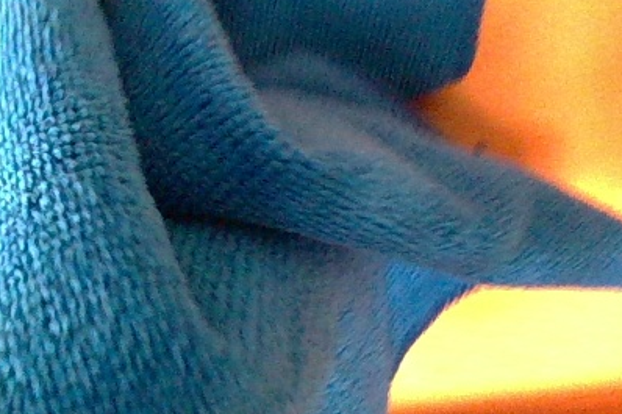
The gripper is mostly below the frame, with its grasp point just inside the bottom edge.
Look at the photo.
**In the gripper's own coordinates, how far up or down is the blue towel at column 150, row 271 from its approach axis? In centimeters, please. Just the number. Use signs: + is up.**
3.5

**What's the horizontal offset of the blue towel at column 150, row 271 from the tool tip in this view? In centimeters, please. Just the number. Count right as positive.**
-2.5

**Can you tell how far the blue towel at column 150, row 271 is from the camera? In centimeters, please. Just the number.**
6.8

